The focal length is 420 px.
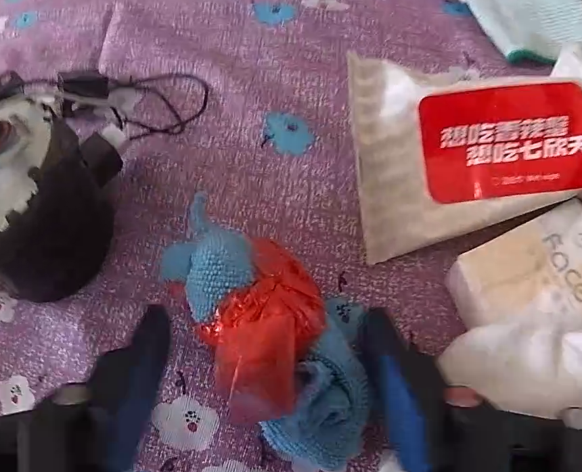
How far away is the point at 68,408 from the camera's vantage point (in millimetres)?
70

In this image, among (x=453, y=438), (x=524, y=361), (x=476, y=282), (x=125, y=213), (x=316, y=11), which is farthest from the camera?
(x=316, y=11)

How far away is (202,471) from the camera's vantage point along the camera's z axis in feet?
0.36

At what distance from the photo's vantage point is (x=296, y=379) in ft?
0.32

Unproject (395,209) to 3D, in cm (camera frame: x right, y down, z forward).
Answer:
(3.6, -0.9, 14.2)

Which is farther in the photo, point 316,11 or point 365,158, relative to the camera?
point 316,11

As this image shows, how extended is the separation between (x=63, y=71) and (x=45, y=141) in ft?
0.40

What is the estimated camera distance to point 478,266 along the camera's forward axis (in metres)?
0.12

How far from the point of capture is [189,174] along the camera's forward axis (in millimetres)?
162

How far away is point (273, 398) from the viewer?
9.1cm

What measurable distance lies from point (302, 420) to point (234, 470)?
0.114 ft

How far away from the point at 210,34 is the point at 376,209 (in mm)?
141

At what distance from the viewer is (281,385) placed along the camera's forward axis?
92mm

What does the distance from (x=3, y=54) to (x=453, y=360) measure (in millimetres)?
296

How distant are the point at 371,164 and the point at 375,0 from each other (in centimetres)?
14.9

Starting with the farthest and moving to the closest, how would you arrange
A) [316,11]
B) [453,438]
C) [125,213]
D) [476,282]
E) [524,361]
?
1. [316,11]
2. [125,213]
3. [476,282]
4. [524,361]
5. [453,438]

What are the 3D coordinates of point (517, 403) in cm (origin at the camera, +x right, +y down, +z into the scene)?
(6.1, 4.6, 9.4)

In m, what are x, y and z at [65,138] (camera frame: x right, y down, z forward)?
(-0.067, -0.029, 0.109)

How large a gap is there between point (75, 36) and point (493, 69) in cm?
24.5

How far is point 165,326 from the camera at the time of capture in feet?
0.36

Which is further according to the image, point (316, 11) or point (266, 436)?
point (316, 11)

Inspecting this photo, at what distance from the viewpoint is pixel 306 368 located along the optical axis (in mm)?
101

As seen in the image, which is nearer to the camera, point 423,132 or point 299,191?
point 423,132
